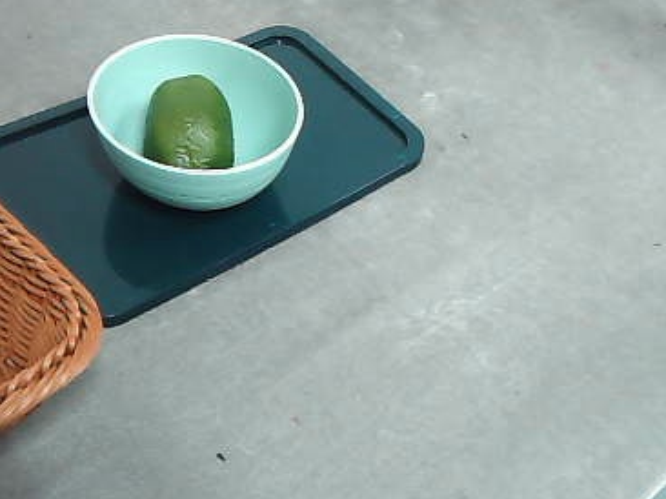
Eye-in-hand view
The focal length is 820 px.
[request] How wide is the bowl, for grasping purposes? Round it.
[reply] 12 cm
[request] Depth reading at the bowl? Round it.
[reply] 47 cm
